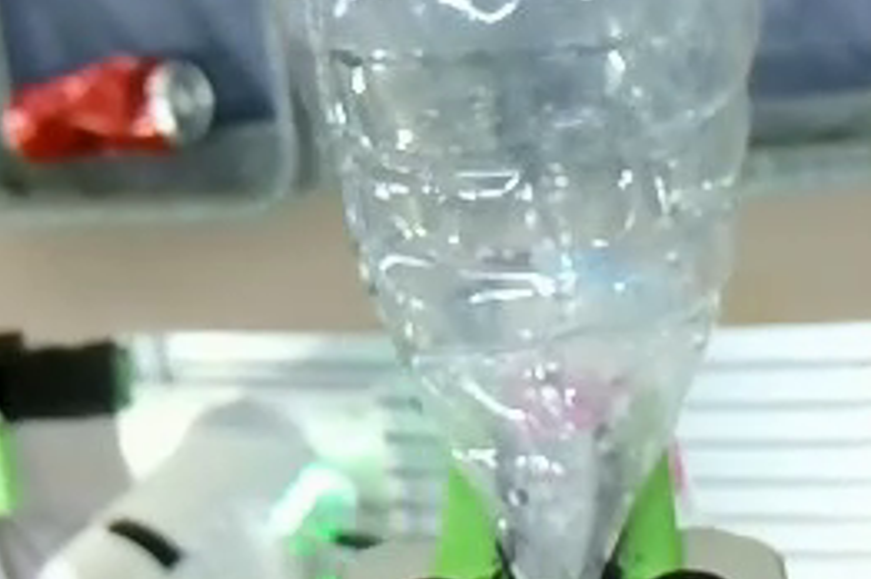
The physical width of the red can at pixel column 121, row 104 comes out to 5.4 cm.
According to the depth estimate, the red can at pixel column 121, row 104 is 68.7 cm from the camera.
